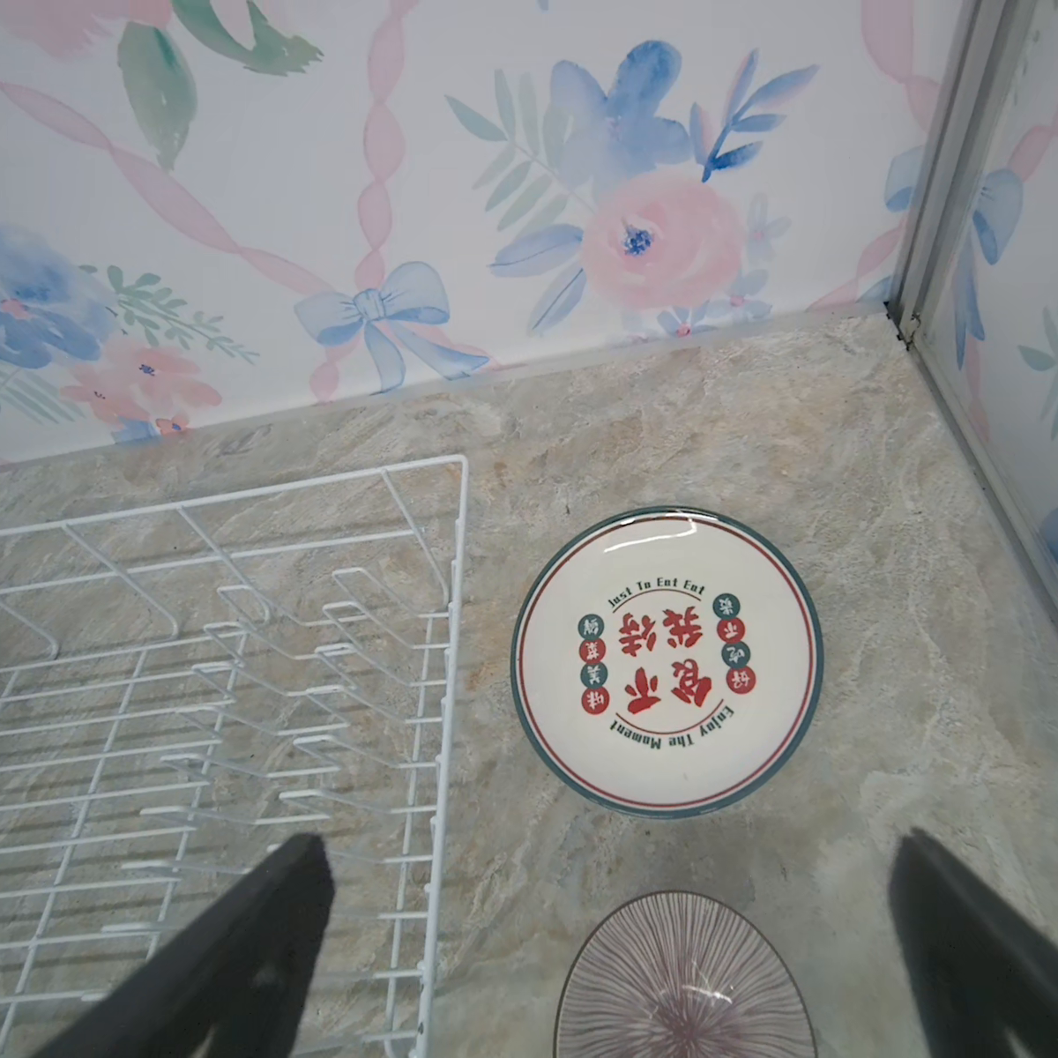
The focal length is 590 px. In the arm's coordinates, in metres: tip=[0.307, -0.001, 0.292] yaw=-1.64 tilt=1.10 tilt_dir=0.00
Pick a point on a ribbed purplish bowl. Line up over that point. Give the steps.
Ribbed purplish bowl: at (684, 979)
Spot straight below the gripper: (680, 952)
Error right in the picture: about 0.001 m
Error up in the picture: about -0.010 m
Picture right, in the arm's axes = (cos(yaw), sin(yaw)) = (cos(-1.64), sin(-1.64)) = (-0.069, -0.998)
Picture up, in the arm's axes = (-sin(yaw), cos(yaw)) = (0.998, -0.069)
Move = error right * picture right + error up * picture up = 0.001 * (-0.069, -0.998) + (-0.010) * (0.998, -0.069) = (-0.010, 0.000) m
Goal = tip + move = (0.307, -0.001) + (-0.010, 0.000) = (0.297, -0.001) m
Length of the move = sqrt((-0.010)^2 + 0.000^2) = 0.010 m
Lined up already (within 0.02 m)? 0.010 < 0.02, so yes
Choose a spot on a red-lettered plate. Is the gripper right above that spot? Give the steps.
Red-lettered plate: at (665, 659)
Spot straight below the gripper: (680, 952)
Error right in the picture: about 0.000 m
Error up in the picture: about 0.152 m
Picture right, in the arm's axes = (cos(yaw), sin(yaw)) = (cos(-1.64), sin(-1.64)) = (-0.069, -0.998)
Picture up, in the arm's axes = (-sin(yaw), cos(yaw)) = (0.998, -0.069)
Move = error right * picture right + error up * picture up = 0.000 * (-0.069, -0.998) + 0.152 * (0.998, -0.069) = (0.152, -0.010) m
Goal = tip + move = (0.307, -0.001) + (0.152, -0.010) = (0.459, -0.011) m
Length of the move = sqrt(0.152^2 + (-0.010)^2) = 0.152 m
Lined up (within 0.02 m)? 0.152 >= 0.02, so no
